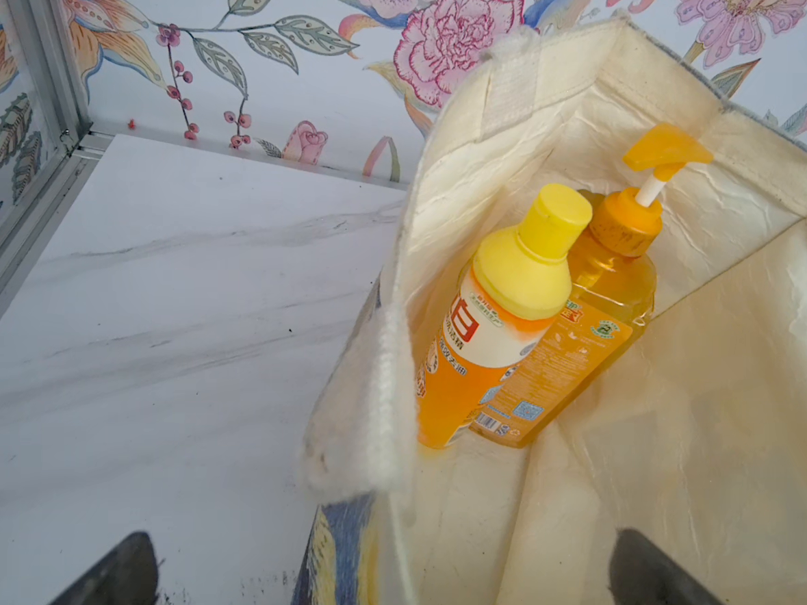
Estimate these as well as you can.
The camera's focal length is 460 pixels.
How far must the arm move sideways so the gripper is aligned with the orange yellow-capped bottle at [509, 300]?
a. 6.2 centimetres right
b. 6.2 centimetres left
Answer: a.
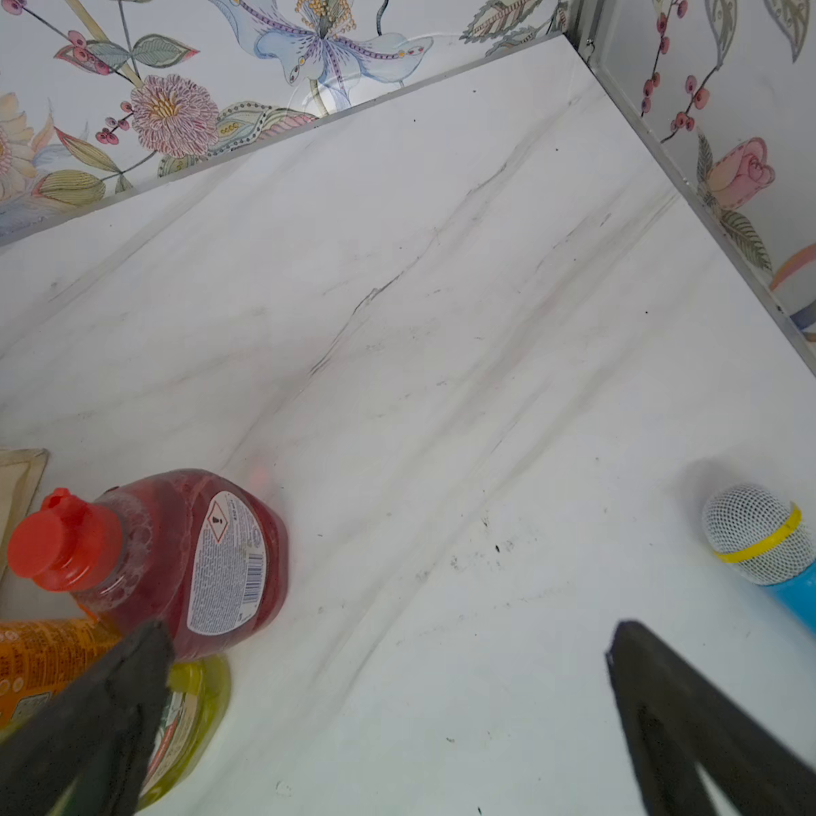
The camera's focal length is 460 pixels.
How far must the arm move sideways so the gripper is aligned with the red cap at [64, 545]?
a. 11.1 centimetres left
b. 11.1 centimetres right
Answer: a.
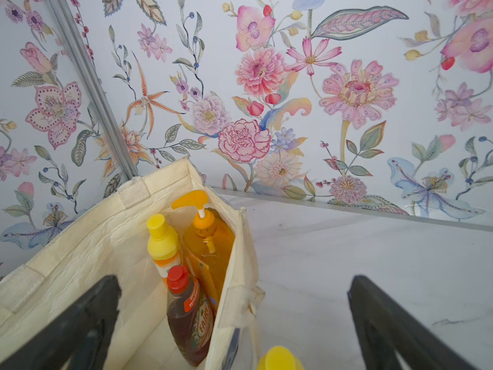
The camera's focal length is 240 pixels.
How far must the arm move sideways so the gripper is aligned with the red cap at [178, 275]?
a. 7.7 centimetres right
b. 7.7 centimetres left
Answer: b.
